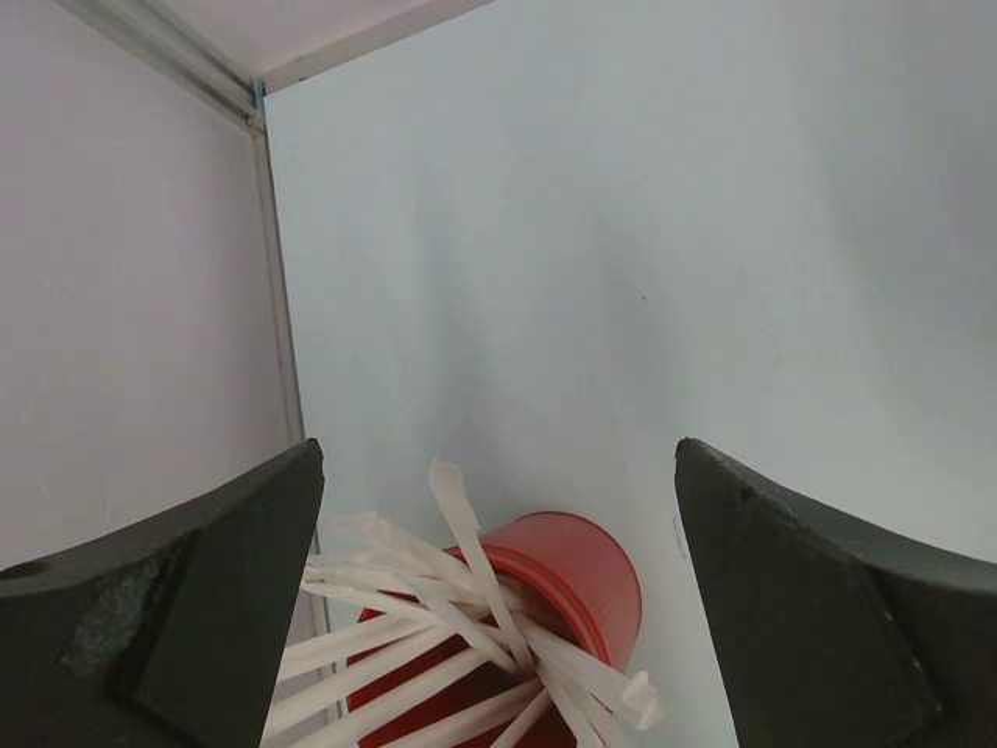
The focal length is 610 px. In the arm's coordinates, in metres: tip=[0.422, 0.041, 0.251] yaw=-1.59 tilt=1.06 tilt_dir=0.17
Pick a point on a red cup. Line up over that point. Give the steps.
Red cup: pixel (555, 552)
Spot straight below the gripper: (627, 460)
Offset right in the picture ≈ -0.020 m
Offset up in the picture ≈ -0.042 m
Picture right, in the arm's axes = (cos(yaw), sin(yaw)) = (cos(-1.59), sin(-1.59)) = (-0.019, -1.000)
Picture up, in the arm's axes = (-sin(yaw), cos(yaw)) = (1.000, -0.019)
Move = offset right × picture right + offset up × picture up = -0.020 × (-0.019, -1.000) + (-0.042) × (1.000, -0.019) = (-0.042, 0.021) m
Target = tip + move = (0.422, 0.041) + (-0.042, 0.021) = (0.380, 0.062) m
Distance to move = √((-0.042)² + 0.021²) = 0.047 m
Lined up before moving (within 0.02 m)? 0.047 ≥ 0.02, so no
